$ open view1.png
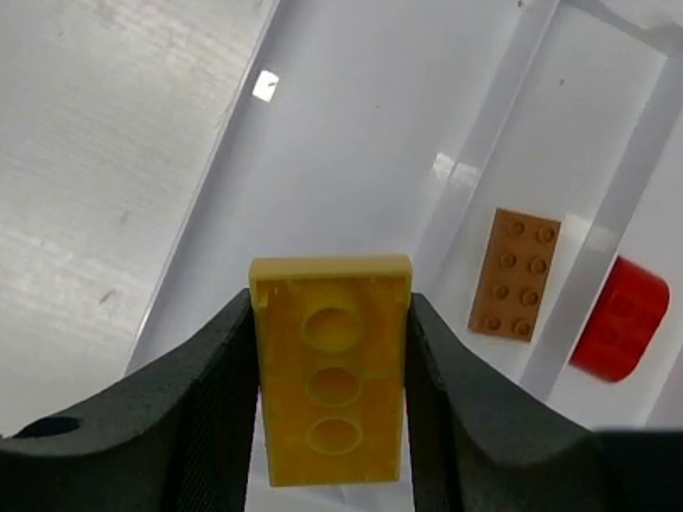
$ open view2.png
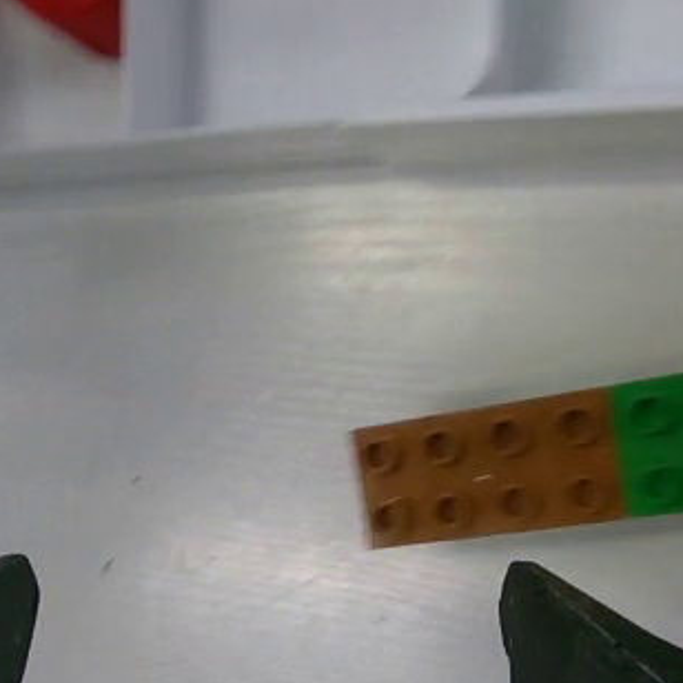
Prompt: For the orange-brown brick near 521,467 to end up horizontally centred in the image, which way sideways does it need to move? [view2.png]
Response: left

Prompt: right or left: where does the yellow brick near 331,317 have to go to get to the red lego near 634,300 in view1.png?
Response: right

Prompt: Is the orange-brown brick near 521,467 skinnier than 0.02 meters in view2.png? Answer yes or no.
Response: no

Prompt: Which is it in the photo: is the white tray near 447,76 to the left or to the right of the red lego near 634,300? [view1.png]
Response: left

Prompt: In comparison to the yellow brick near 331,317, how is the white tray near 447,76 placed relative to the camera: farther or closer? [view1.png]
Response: farther

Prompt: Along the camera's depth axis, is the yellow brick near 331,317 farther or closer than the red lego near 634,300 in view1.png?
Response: closer

